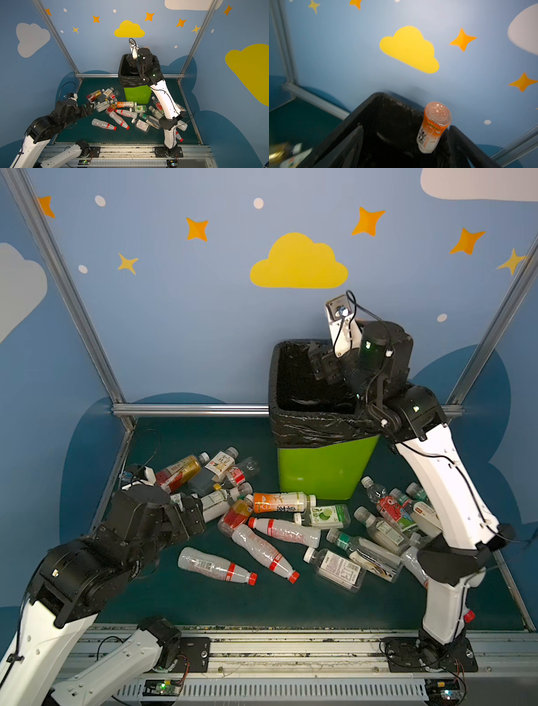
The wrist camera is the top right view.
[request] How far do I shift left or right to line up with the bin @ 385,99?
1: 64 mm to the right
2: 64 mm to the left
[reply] 2
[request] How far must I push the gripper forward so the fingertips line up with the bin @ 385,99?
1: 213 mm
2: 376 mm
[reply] 1
